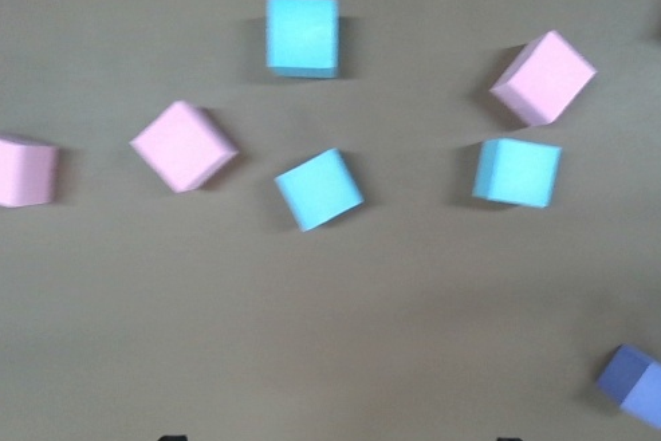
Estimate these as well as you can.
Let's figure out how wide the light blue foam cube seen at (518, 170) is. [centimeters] I'd estimate 7.8 cm.
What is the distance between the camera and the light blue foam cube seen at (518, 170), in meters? About 0.513 m.
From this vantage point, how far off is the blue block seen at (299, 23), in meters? Roughly 0.475 m from the viewpoint.
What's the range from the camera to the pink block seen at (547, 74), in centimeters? Approximately 49.6 cm.
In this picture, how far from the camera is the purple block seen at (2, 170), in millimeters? It's 488 mm away.
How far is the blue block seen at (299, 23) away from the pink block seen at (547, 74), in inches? It's about 9.4 in.
